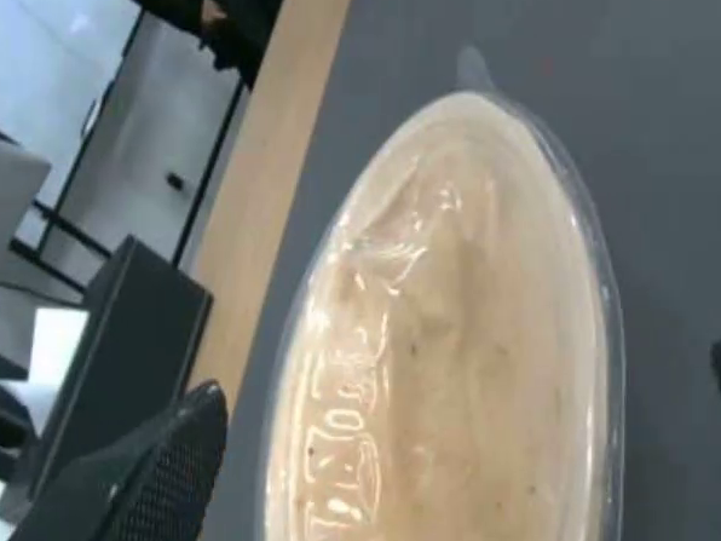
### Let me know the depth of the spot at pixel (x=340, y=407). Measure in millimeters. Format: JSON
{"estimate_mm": 240}

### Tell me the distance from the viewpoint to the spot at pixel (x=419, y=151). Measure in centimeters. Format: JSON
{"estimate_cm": 25.5}

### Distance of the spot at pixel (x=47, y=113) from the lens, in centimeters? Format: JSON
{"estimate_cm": 246.5}

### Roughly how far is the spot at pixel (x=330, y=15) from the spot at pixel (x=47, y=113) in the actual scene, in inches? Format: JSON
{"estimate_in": 84.7}

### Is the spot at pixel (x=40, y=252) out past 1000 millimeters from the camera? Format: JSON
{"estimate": true}

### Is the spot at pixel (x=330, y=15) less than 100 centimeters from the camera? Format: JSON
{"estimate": true}

